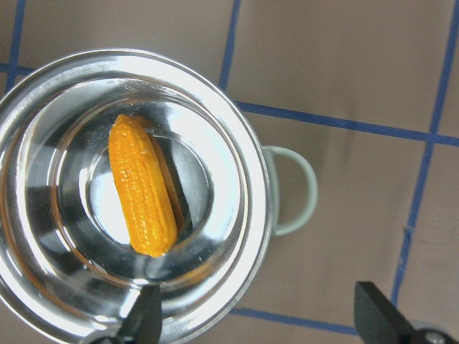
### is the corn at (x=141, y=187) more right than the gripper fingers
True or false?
False.

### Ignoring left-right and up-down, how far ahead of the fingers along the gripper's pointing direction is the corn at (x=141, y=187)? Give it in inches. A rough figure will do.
6

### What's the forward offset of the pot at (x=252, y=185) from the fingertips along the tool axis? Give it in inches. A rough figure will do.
4

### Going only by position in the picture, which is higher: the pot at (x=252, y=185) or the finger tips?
The pot at (x=252, y=185).

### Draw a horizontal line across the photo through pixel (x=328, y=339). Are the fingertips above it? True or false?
True.

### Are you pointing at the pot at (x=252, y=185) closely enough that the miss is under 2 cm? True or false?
False.

